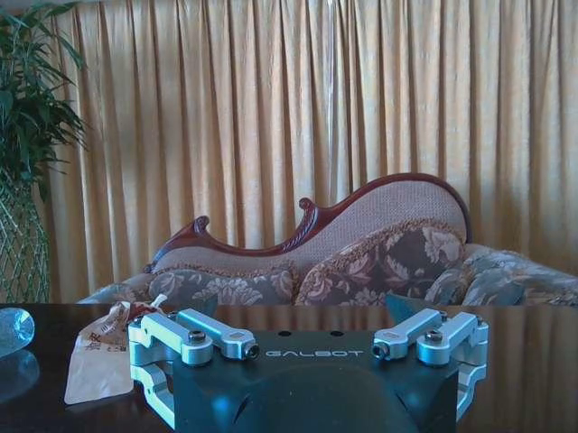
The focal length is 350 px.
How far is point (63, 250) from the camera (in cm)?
258.0
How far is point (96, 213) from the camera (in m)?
2.54
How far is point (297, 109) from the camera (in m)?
2.32
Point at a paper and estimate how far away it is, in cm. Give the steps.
Pixel: (99, 351)
Edges: (93, 399), (123, 301)
Span in the image = √((123 - 93)² + (399 - 301)²) = 102 px
True span ≈ 12.8 cm
Depth = focal length · true span / span in the image = 350 · 12.8 / 102 = 43.9 cm
